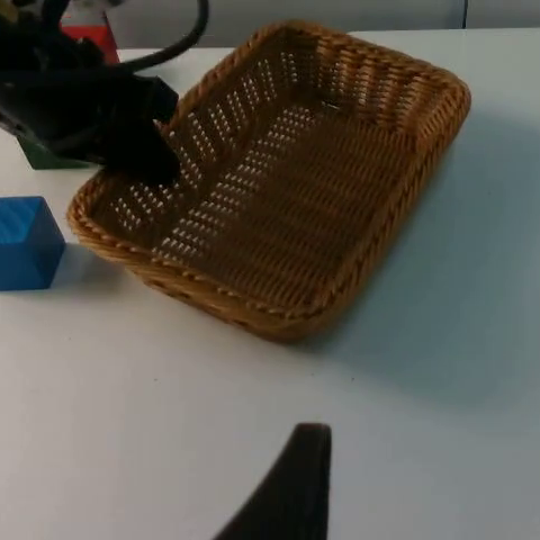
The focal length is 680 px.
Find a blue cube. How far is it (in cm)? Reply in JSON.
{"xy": [25, 241], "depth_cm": 48.5}
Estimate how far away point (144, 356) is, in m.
0.477
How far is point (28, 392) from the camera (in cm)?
46.1
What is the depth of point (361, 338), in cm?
48.2
